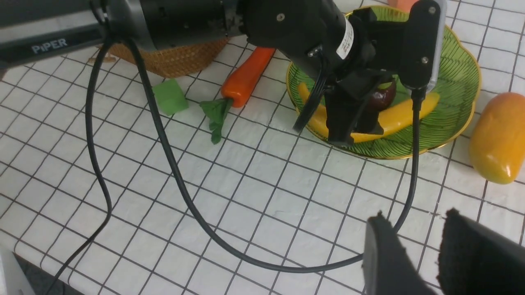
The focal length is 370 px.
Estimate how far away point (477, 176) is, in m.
0.463
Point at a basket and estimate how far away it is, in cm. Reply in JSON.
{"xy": [177, 62], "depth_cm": 55.6}
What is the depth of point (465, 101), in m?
0.486
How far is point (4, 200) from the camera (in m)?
0.528
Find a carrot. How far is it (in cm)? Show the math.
Location: (238, 87)
Edge pixels: (238, 68), (258, 80)
Size in pixels = sqrt((258 - 238)^2 + (80 - 68)^2) = 23 px
Actual size ≈ 3.4 cm
Depth = focal length * actual size / size in pixels = 370 * 3.4 / 23 = 54.7 cm
